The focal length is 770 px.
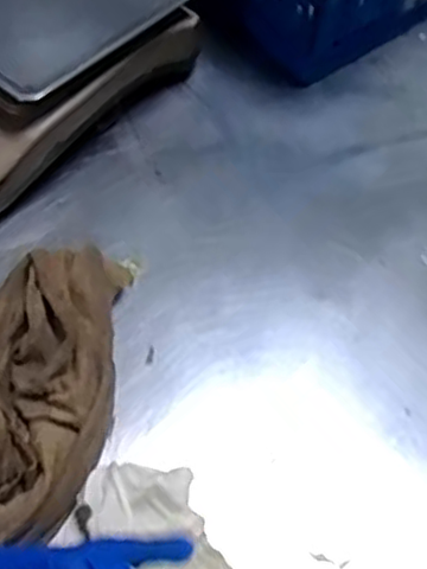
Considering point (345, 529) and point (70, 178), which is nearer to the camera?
point (345, 529)

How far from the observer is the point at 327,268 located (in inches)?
27.66

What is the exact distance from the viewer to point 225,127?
31.21 inches

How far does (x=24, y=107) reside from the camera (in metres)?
0.664

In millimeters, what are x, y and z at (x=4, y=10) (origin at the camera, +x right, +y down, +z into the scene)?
(-209, -275, 733)

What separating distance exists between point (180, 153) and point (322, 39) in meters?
0.190

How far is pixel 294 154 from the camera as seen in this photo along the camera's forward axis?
0.780m

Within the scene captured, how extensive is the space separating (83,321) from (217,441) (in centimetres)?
13.7

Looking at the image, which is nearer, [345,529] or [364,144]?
[345,529]

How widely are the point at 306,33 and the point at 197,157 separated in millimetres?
174

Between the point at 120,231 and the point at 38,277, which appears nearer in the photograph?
the point at 38,277

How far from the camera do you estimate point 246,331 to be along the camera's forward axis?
2.154 ft

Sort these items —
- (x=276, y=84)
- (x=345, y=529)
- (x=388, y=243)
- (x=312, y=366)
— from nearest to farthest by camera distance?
(x=345, y=529) < (x=312, y=366) < (x=388, y=243) < (x=276, y=84)

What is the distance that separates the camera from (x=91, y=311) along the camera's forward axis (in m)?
0.613

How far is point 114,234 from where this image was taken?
2.305 ft

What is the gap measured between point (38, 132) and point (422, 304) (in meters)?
0.370

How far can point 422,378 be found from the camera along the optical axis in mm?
652

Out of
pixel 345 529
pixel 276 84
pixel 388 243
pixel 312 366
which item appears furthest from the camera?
pixel 276 84

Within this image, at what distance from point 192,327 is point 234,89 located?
30.1 centimetres

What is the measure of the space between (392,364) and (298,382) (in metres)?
0.081

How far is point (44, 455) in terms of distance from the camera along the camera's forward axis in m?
0.550

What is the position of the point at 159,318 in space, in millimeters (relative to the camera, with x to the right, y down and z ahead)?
(-46, 27, 654)

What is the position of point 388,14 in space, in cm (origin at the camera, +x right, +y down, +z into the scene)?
(19.4, -30.0, 84.4)
